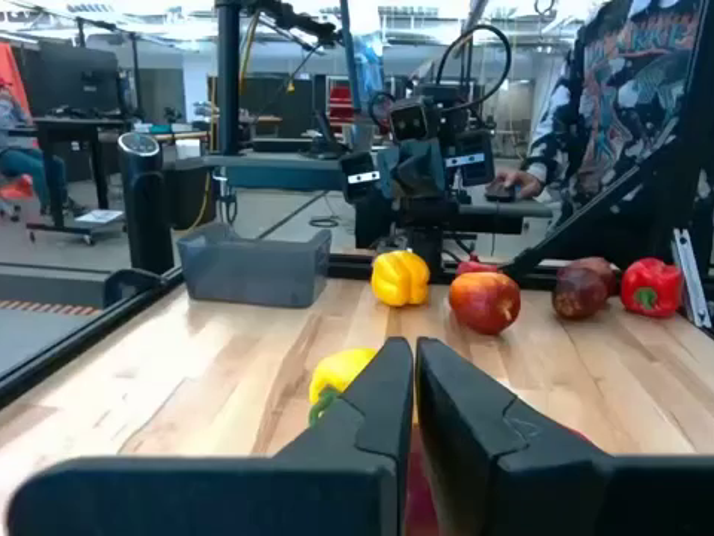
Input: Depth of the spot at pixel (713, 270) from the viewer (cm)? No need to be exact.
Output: 82 centimeters.
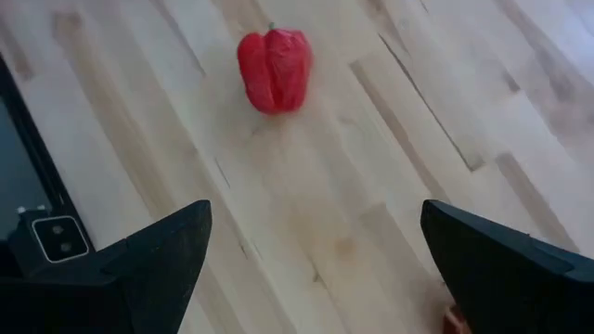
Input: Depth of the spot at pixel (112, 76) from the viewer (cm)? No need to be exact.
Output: 32 centimeters.
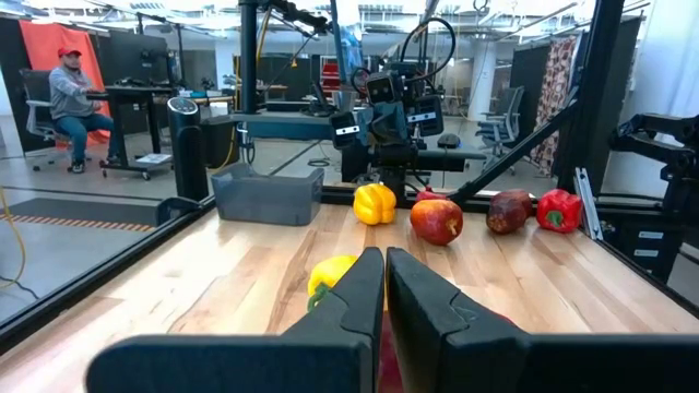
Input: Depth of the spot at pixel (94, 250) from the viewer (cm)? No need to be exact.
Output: 230 centimeters.
